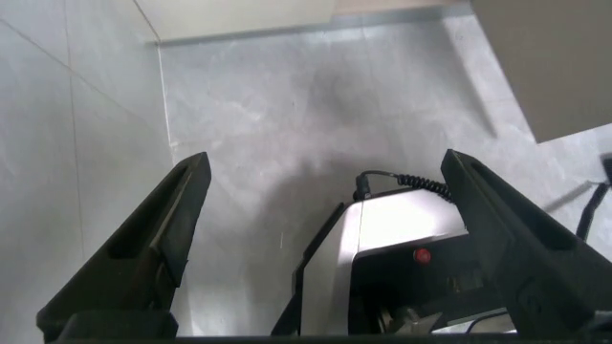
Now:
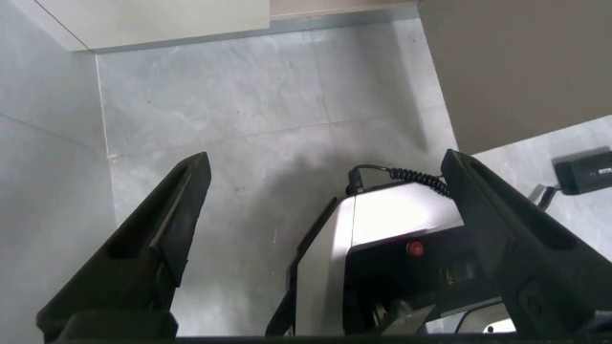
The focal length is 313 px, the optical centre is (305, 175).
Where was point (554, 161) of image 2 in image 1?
[602, 156]
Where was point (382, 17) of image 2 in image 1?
[432, 15]
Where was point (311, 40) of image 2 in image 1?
[362, 36]
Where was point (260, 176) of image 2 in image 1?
[315, 166]
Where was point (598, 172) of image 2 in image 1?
out of view
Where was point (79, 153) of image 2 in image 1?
[151, 139]
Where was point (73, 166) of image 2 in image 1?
[147, 151]
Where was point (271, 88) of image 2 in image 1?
[324, 82]
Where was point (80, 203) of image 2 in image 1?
[153, 186]
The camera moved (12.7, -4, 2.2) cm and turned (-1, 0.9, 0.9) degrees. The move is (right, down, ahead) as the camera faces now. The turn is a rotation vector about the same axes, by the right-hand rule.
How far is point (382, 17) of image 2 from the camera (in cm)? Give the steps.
Same point in image 1: (432, 15)
Lens distortion: small
Corrected for the turn = (432, 15) rotated by (1, -0.9, -0.9) degrees = (425, 7)
Shift in x = 425 - 382 = 43 px
Pixels from centre = 425 - 305 = 120 px
Depth = (focal length * move right - pixels from centre * move ahead) / shift = (313 * 12.7 - 120 * 2.2) / 43 = (3975.1 - 264) / 43 = 3711.1 / 43 = 86.3 cm
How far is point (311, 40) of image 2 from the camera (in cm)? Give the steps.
Same point in image 1: (362, 36)
Lens distortion: small
Corrected for the turn = (362, 36) rotated by (1, -0.9, -0.9) degrees = (355, 29)
Shift in x = 355 - 311 = 44 px
Pixels from centre = 355 - 305 = 50 px
Depth = (focal length * move right - pixels from centre * move ahead) / shift = (313 * 12.7 - 50 * 2.2) / 44 = (3975.1 - 110) / 44 = 3865.1 / 44 = 87.8 cm
